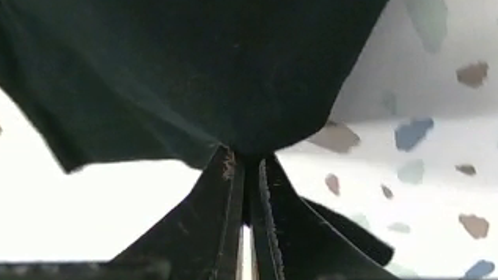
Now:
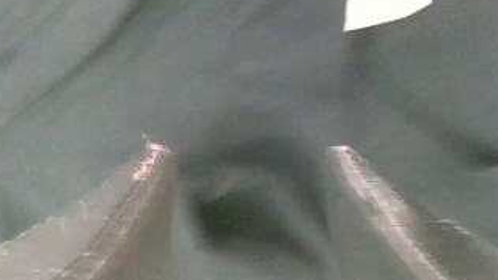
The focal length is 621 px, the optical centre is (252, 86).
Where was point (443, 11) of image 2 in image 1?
out of view
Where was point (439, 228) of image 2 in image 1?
on the gripper
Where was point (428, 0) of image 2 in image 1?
out of view
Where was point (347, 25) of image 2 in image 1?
out of view
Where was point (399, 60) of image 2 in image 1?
out of view
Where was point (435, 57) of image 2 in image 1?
out of view
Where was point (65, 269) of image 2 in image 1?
on the gripper
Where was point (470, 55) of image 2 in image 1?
out of view
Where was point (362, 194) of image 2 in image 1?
on the gripper
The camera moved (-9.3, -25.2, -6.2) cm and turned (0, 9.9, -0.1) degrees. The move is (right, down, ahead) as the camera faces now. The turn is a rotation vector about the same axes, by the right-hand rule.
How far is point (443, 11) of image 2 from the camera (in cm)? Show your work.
In image 1: out of view, so can't triangulate
Depth ≈ 18.7 cm
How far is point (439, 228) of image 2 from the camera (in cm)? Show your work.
In image 1: it moves with the camera, so can't triangulate
Depth ≈ 9.3 cm
